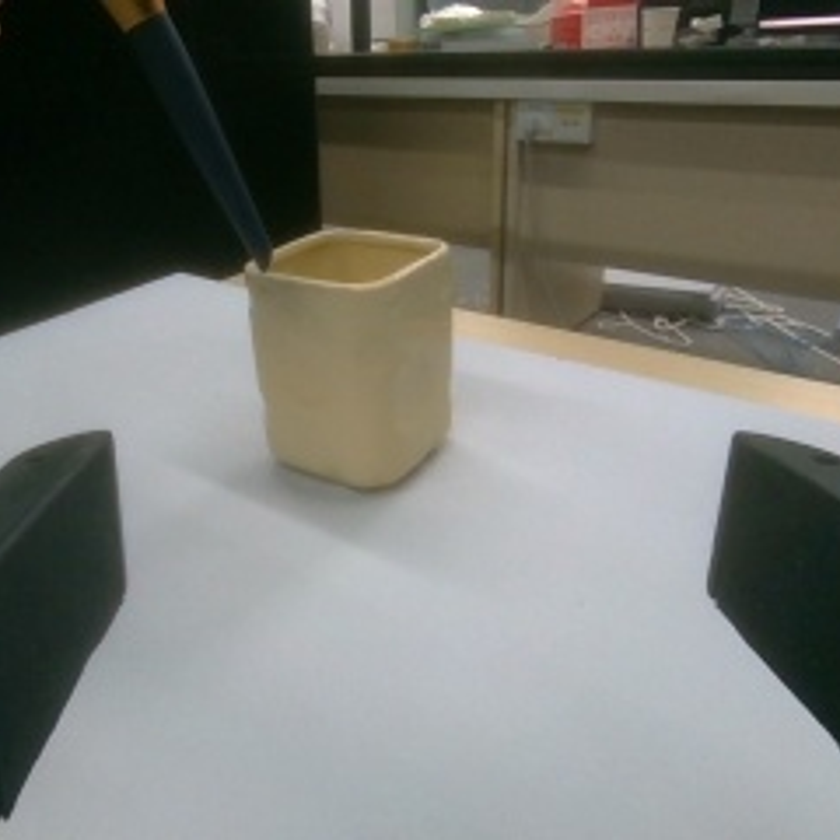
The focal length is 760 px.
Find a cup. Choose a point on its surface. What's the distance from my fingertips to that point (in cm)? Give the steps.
Where the fingertips would meet: pixel (405, 479), depth ≈ 11.2 cm
Cup: pixel (358, 362), depth ≈ 33.8 cm
Ahead = object depth - fingertip depth = 33.8 - 11.2 = 22.6 cm
Right of the fingertips ≈ -0.3 cm
Down from the fingertips ≈ -3.5 cm
Total distance = √(ahead² + right² + down²) = √(22.6² + (-0.3)² + (-3.5)²) = 22.9 cm
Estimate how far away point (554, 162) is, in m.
1.582
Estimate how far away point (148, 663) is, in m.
0.287
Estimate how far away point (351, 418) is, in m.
0.354
